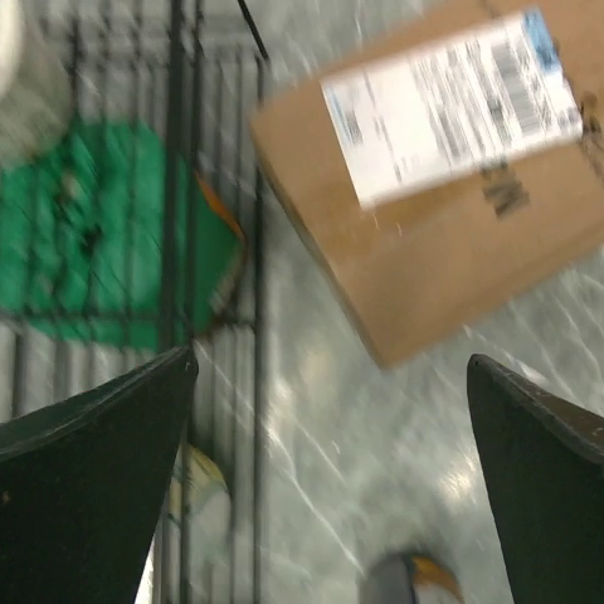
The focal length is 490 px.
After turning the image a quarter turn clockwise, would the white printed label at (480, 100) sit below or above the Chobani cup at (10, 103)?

below

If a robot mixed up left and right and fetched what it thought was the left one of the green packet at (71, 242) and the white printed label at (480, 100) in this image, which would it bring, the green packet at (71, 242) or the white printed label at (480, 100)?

the white printed label

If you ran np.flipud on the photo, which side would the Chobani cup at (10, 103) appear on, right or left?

left

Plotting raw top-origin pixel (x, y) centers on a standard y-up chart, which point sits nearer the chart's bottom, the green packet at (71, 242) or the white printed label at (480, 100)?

the white printed label

